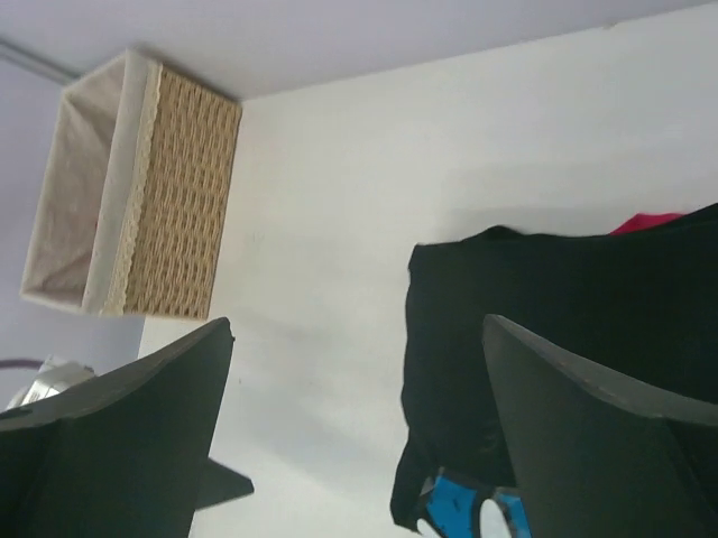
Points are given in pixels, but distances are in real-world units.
- distance between pixel (561, 356) and pixel (622, 146): 0.344 m.
- distance from pixel (458, 300) to pixel (605, 95): 0.230 m.
- distance from pixel (651, 259) to pixel (503, 226): 0.144 m.
- pixel (651, 259) depth (from camera): 0.294 m.
- depth order pixel (458, 300) vs pixel (561, 356) - farther: Pixel (458, 300).
